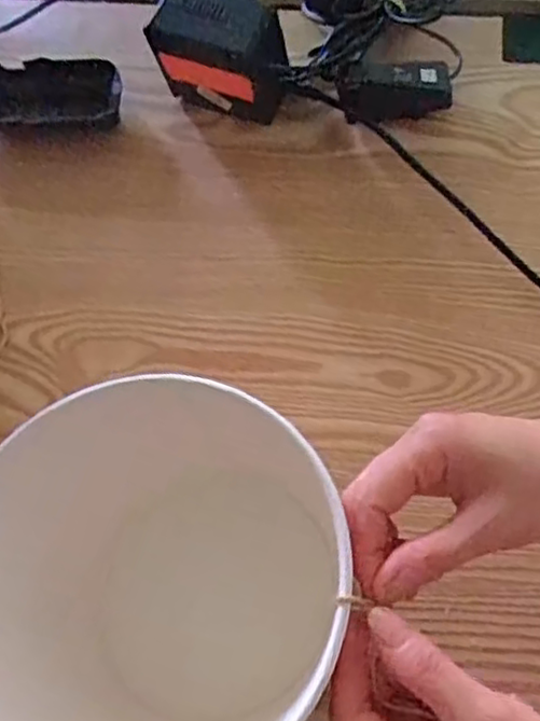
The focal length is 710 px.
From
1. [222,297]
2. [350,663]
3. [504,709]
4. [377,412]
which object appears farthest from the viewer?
[222,297]

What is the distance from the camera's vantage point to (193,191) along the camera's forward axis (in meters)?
0.51

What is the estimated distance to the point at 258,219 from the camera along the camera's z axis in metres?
0.49

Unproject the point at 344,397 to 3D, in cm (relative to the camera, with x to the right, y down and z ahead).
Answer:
(4.8, 2.2, 43.7)

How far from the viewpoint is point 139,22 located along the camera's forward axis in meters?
0.56

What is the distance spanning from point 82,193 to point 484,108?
0.29 m

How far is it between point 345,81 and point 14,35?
0.27 metres

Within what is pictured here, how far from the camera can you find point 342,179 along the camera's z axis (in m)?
0.49

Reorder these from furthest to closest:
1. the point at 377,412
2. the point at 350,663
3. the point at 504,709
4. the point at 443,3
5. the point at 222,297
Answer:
the point at 443,3 > the point at 222,297 > the point at 377,412 > the point at 350,663 > the point at 504,709

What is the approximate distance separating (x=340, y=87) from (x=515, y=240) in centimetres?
15.9

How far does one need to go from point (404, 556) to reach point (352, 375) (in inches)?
6.87

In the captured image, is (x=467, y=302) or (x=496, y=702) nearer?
(x=496, y=702)

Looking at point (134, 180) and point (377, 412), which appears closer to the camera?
point (377, 412)

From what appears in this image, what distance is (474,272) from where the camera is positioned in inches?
17.61

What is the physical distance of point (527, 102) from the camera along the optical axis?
19.12 inches

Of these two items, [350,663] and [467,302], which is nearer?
[350,663]

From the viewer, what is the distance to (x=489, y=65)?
49.7 cm

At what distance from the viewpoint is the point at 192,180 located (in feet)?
1.67

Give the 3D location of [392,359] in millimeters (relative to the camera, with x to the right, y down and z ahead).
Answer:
(79, -1, 440)

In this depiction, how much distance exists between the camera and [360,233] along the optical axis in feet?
1.54

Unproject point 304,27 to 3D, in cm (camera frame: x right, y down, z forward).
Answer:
(2.8, -25.4, 53.8)

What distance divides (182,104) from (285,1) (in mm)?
132

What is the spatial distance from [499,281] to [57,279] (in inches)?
11.44
